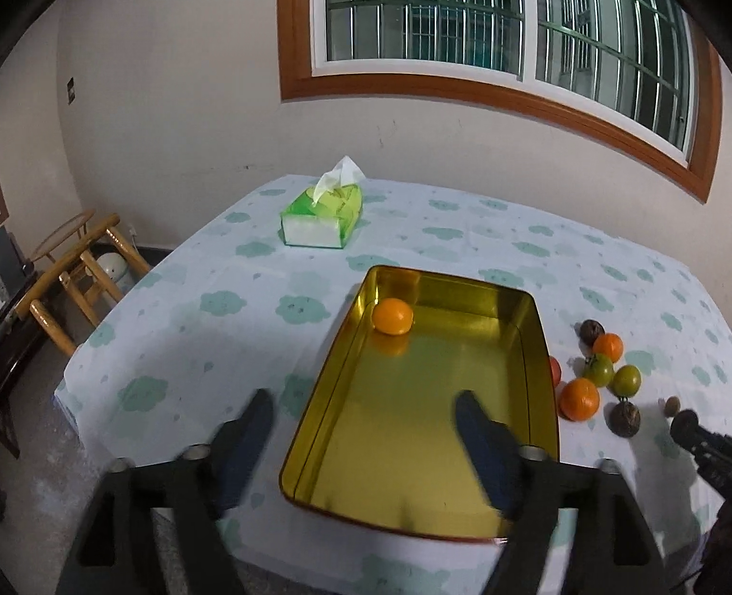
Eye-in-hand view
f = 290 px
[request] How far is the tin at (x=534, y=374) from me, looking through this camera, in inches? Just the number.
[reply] 9.0
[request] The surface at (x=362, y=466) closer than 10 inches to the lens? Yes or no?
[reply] yes
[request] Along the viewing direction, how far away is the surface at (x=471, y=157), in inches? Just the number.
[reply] 29.5
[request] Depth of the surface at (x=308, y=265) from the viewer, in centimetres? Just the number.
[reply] 39.3
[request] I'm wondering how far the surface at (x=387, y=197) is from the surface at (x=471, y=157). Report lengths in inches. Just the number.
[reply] 14.6
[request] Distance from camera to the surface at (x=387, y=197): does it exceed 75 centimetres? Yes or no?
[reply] no
